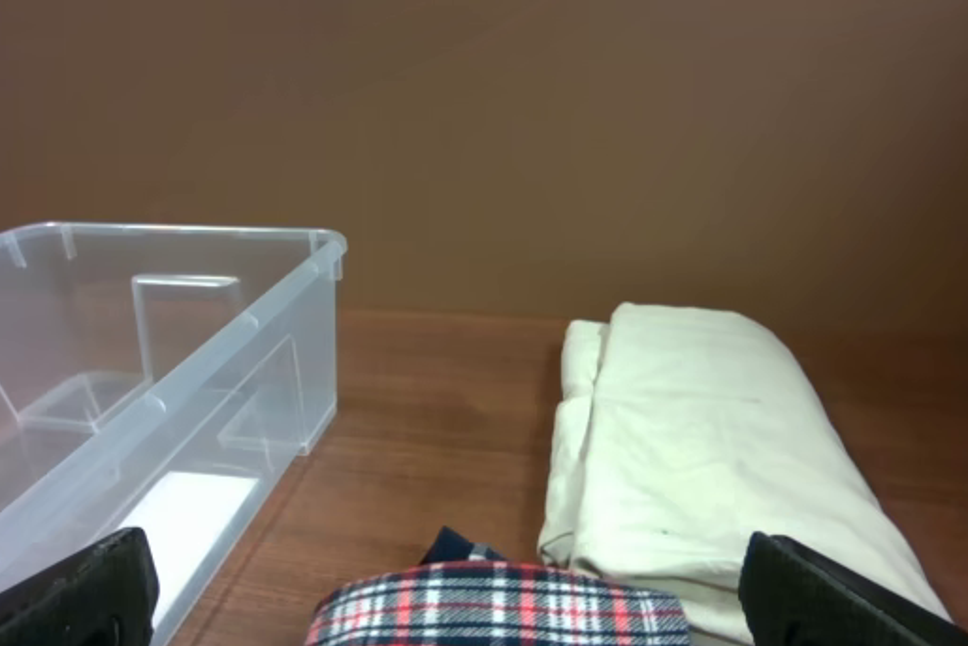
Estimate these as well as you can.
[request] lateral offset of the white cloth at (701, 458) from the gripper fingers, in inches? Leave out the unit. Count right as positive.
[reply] 5
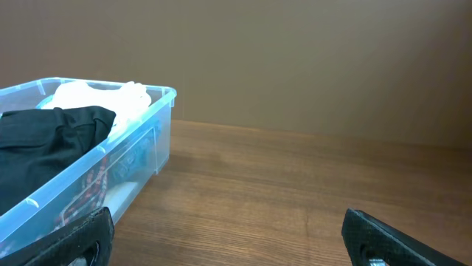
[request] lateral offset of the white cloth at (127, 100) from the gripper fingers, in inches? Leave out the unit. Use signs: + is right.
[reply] -7
